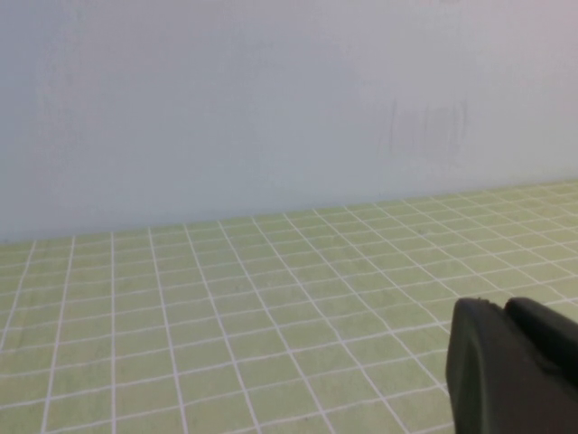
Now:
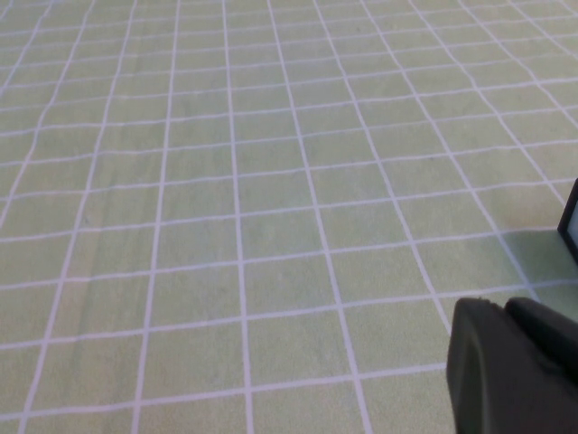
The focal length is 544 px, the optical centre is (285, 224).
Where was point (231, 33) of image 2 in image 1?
[118, 298]
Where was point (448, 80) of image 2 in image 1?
[316, 334]
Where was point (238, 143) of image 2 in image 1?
[119, 418]
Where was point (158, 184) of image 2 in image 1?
out of view
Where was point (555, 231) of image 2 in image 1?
out of view
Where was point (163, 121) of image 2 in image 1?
[42, 400]
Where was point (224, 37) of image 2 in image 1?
[111, 303]
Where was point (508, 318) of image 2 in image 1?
on the gripper
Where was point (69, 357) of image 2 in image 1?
out of view
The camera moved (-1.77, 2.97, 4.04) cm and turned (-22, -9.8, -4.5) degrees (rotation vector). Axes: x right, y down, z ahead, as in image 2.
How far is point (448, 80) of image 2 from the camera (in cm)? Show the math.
Match in image 1: (316, 334)
Lens distortion: small
With the camera's turn undone = (316, 334) rotated by (22, 9.8, 4.5) degrees = (411, 128)
Shift in y = 128 - 80 = 48 px
Pixels from centre = 128 - 224 = -96 px
Depth = (focal length × move down - pixels from centre × move ahead) / shift = (544 × 2.97 - (-96) × 4.04) / 48 = (1615.68 - (-387.84)) / 48 = 2003.52 / 48 = 41.7 cm
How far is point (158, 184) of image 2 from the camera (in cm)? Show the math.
Match in image 1: out of view, so can't triangulate
Depth ≈ 35.3 cm
